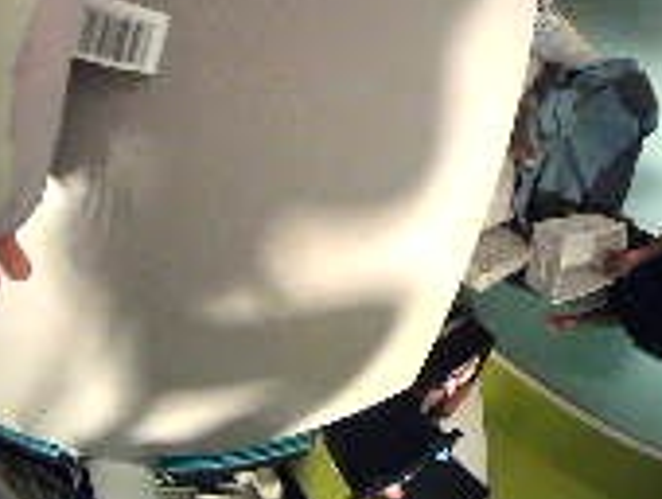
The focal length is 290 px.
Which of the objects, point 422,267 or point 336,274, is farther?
point 422,267

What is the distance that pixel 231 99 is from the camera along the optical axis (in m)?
0.12

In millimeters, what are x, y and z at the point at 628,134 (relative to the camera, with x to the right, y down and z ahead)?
(1038, -269, 651)

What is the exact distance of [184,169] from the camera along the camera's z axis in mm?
129

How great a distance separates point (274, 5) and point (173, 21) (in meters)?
0.05

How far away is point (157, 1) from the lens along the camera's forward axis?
79mm

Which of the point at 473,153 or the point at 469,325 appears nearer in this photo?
the point at 473,153

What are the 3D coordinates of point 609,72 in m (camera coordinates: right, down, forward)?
(1.010, -0.509, 0.617)

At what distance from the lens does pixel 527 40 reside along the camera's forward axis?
185mm

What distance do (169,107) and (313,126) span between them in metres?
0.07

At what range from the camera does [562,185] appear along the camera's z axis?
86.9 centimetres

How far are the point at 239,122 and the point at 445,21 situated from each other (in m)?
0.15

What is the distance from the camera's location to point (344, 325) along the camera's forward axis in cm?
25.7

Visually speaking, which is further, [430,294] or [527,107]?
[527,107]

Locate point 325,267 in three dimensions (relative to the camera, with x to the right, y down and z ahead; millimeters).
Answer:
(-4, 12, 207)

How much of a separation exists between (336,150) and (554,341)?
2201mm

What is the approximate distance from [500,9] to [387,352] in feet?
1.15

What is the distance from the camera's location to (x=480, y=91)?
18.8cm

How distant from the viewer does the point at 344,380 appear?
31.5cm

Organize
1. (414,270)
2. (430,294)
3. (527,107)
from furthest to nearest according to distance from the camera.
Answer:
(527,107) → (430,294) → (414,270)

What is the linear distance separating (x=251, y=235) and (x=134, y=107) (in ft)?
0.29

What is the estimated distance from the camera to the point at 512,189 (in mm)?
923

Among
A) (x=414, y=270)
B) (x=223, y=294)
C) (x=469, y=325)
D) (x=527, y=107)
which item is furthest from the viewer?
(x=469, y=325)
